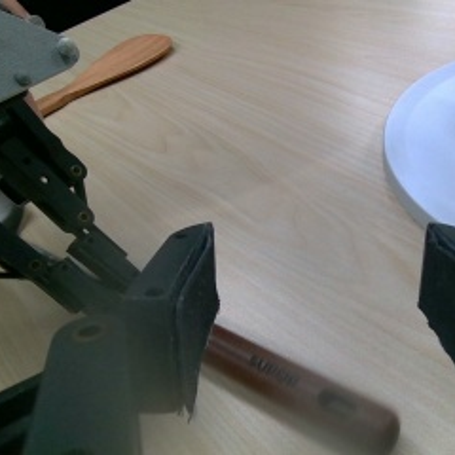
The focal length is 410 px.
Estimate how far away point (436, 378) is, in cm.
16.1
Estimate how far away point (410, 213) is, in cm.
21.9
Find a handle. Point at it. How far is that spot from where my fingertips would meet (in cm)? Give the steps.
Where the fingertips would meet: at (316, 258), depth ≈ 11.2 cm
Handle: at (300, 389), depth ≈ 16.2 cm
Ahead = object depth − fingertip depth = 16.2 − 11.2 = 5.0 cm
Right of the fingertips ≈ -0.2 cm
Down from the fingertips ≈ 5.6 cm
Straight-line distance = √(ahead² + right² + down²) = √(5.0² + (-0.2)² + 5.6²) = 7.5 cm
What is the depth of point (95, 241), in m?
0.20
